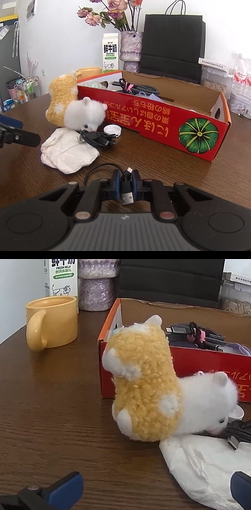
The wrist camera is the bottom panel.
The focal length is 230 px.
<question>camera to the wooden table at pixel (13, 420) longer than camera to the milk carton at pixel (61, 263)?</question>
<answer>no</answer>
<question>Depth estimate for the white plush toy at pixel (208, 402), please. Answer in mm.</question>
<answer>194 millimeters</answer>
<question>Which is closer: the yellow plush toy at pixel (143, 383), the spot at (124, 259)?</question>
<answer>the yellow plush toy at pixel (143, 383)</answer>
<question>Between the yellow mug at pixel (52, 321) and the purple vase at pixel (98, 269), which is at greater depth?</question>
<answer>the purple vase</answer>
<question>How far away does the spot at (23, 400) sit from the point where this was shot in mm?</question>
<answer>267 millimeters</answer>
